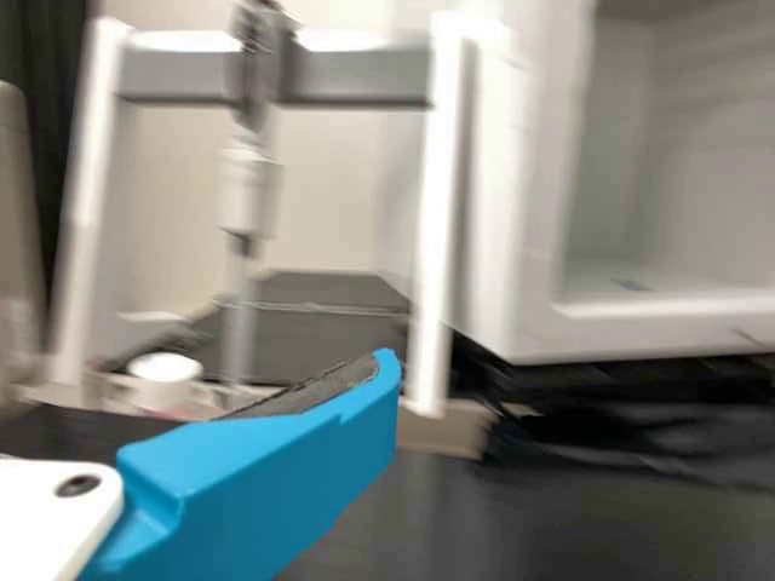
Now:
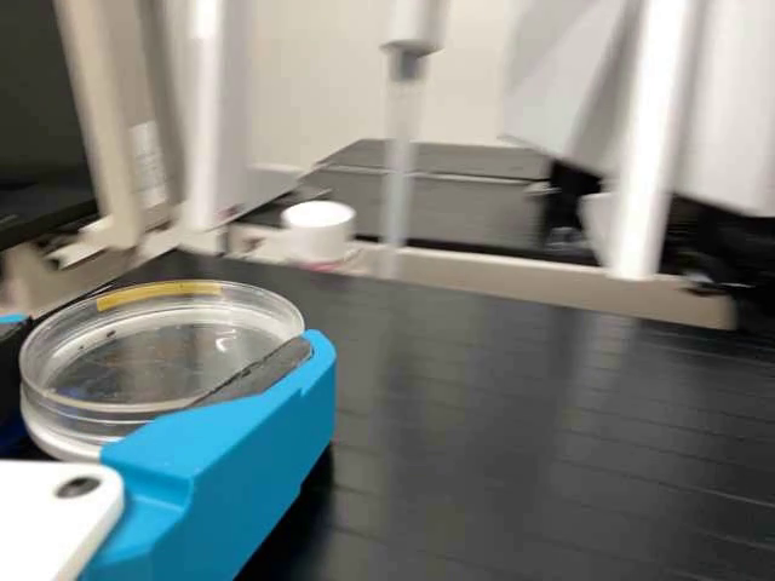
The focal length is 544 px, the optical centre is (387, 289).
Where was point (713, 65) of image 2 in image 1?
[471, 238]
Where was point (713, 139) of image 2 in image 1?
[477, 294]
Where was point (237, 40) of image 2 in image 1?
[110, 219]
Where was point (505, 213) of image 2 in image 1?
[366, 345]
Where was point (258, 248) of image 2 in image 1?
[123, 395]
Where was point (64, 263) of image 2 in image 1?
out of view
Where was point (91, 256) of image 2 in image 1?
out of view
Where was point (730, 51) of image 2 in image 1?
[478, 228]
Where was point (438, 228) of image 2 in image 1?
[297, 364]
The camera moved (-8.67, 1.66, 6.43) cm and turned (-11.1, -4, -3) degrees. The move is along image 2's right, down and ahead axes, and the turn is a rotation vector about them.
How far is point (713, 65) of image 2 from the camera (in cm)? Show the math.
In image 1: (471, 238)
Lens distortion: small
Corrected for the turn = (471, 238) rotated by (11.1, 4, 3) degrees = (520, 133)
Parallax in x = 520 − 713 = -193 px
Pixels from centre = 520 − 387 = 133 px
Depth = (focal length × move right − pixels from centre × move ahead) / parallax = (544 × (-8.67) − 133 × 6.43) / (-193) = (-4716.48 − 855.19) / (-193) = -5571.67 / (-193) = 28.9 cm
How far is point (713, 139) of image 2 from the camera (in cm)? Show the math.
In image 1: (477, 294)
Lens distortion: small
Corrected for the turn = (477, 294) rotated by (11.1, 4, 3) degrees = (521, 193)
Parallax in x = 521 − 713 = -192 px
Pixels from centre = 521 − 387 = 134 px
Depth = (focal length × move right − pixels from centre × move ahead) / parallax = (544 × (-8.67) − 134 × 6.43) / (-192) = (-4716.48 − 861.62) / (-192) = -5578.1 / (-192) = 29.1 cm
